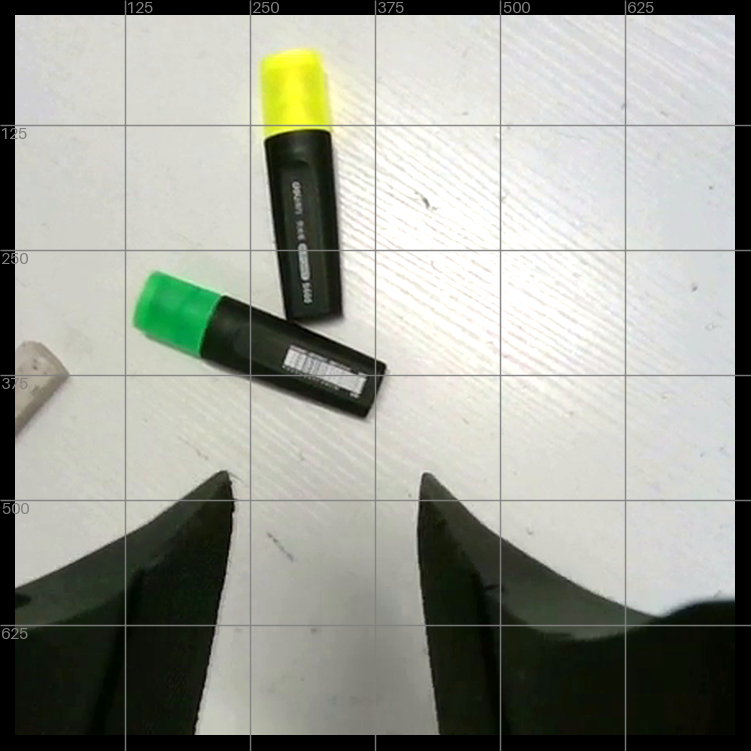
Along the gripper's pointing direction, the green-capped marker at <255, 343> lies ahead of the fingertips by 102 mm.
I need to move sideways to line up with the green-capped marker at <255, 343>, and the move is 32 mm to the left.
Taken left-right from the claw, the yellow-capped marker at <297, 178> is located 15 mm to the left.
